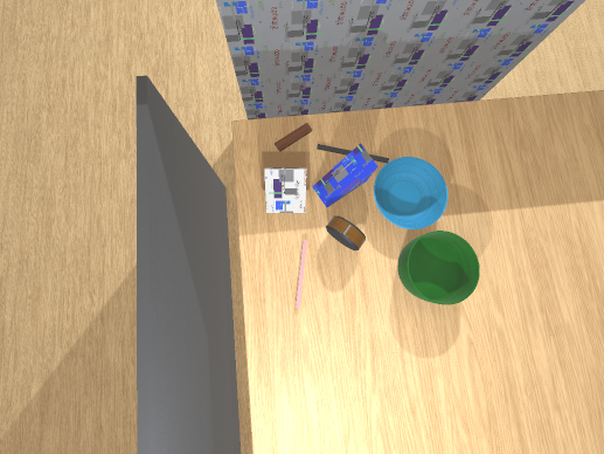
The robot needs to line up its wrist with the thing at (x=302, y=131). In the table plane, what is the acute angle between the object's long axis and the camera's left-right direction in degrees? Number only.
35
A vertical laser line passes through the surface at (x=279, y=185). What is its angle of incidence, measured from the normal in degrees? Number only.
47
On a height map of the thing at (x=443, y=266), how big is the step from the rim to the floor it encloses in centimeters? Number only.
8.0
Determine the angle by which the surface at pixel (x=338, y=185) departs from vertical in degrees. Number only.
43
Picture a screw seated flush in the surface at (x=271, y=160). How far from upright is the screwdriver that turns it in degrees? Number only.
0
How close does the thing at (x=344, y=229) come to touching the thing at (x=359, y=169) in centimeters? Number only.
3.8
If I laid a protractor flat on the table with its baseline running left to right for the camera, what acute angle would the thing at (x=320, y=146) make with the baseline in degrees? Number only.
11
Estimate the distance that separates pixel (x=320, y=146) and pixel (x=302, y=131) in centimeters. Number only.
5.7
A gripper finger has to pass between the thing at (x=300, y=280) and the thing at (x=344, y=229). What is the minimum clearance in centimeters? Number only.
4.8
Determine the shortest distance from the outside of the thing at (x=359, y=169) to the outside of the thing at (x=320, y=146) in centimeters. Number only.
1.3
